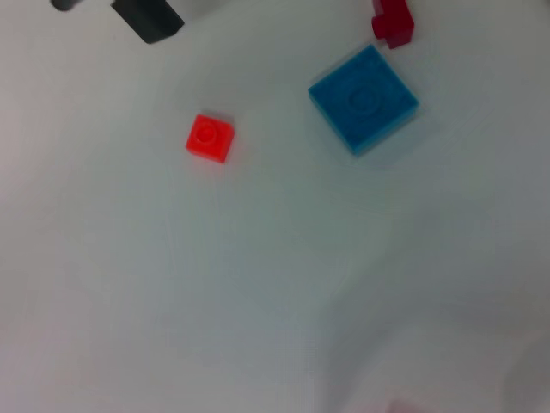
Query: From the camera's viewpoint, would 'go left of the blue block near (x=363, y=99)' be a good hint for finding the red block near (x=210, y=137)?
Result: yes
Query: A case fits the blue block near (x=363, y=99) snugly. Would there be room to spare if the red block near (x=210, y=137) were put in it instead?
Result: yes
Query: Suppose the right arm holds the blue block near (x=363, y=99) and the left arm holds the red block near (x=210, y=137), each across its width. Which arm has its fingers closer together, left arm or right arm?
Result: left arm
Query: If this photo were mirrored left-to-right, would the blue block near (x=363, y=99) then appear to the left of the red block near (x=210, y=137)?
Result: yes
